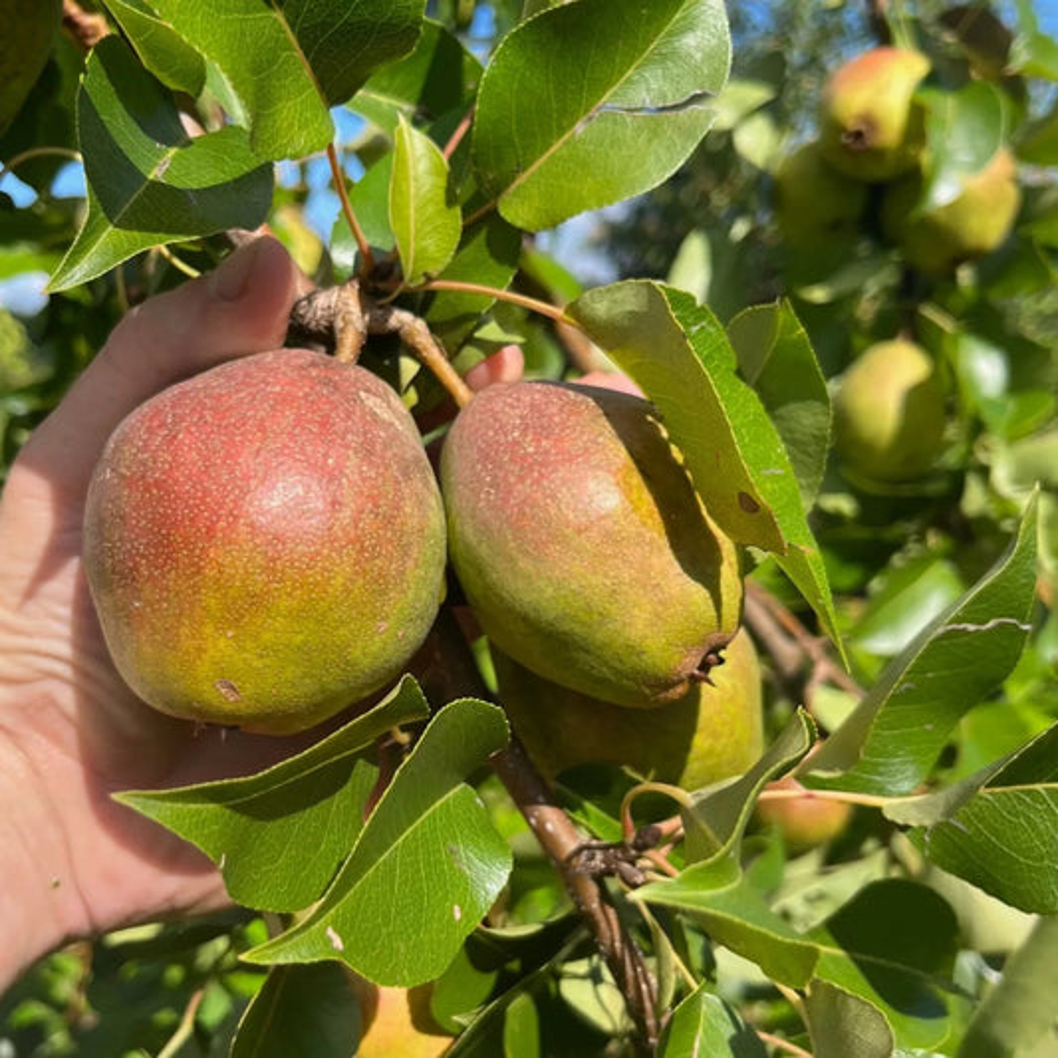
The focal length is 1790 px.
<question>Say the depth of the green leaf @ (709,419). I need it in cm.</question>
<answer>32.4 cm</answer>
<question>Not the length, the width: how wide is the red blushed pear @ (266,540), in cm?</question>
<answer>7.1 cm</answer>
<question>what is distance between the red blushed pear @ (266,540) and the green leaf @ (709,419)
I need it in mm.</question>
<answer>83 mm</answer>
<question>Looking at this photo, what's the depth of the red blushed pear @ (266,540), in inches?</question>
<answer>12.7 in</answer>
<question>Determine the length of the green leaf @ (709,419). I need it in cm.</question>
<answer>7.7 cm</answer>
